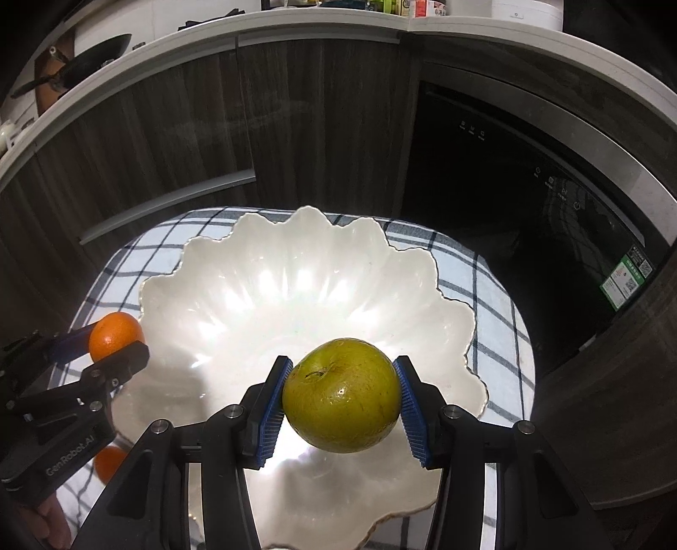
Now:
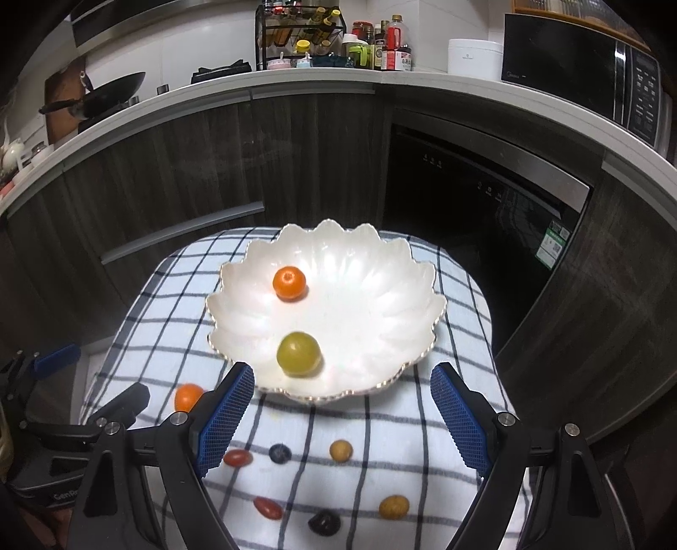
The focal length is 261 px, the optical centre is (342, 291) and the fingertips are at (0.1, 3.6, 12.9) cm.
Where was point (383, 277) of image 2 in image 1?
[382, 315]
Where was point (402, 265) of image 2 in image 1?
[418, 298]
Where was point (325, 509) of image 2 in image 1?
out of view
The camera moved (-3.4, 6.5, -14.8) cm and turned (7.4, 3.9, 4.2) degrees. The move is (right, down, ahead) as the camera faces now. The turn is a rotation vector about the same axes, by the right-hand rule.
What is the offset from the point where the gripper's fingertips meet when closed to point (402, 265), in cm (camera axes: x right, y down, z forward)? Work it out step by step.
Match in image 1: (418, 298)
Lens distortion: small
Corrected for the turn = (418, 298) rotated by (-7.4, -3.9, -4.2) degrees = (401, 327)
Disparity in y = 327 - 265 = 62 px
Pixels from centre = 327 - 291 = 36 px
Depth = (focal length × move down - pixels from centre × move ahead) / disparity = (261 × 6.5 - 36 × (-14.8)) / 62 = (1696.5 - (-532.8)) / 62 = 2229.3 / 62 = 36.0 cm
Right of the camera = (x - centre x) × depth / focal length = (402 - 342) × 36.0 / 261 = 8.3 cm
Down from the camera = (y - centre y) × depth / focal length = (265 - 291) × 36.0 / 261 = -3.6 cm
Offset = (right, down, depth) - fingertips = (8.3, -3.6, 36.0) - (0.1, 3.6, 12.9) = (8.2, -7.2, 23.1) cm
Between the fingers? no
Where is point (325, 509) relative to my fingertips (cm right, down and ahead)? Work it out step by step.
Match in image 1: out of view, so can't triangulate
Depth ≈ 18.1 cm
Right of the camera ≈ -1.6 cm
Down from the camera ≈ 20.4 cm
Offset = (right, down, depth) - fingertips = (-1.6, 20.4, 18.1) - (0.1, 3.6, 12.9) = (-1.7, 16.8, 5.2) cm
Between the fingers? no
